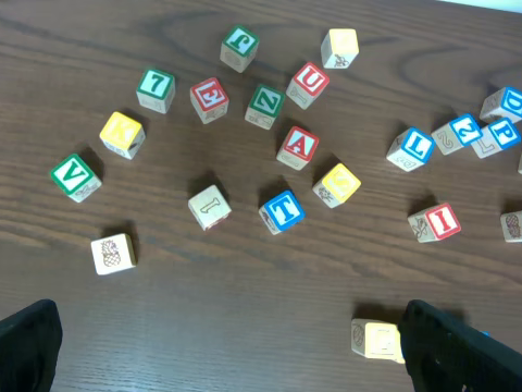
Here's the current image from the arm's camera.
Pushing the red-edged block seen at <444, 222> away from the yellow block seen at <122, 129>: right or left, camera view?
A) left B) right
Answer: B)
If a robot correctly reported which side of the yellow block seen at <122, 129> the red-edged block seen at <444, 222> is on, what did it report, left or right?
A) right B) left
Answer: A)
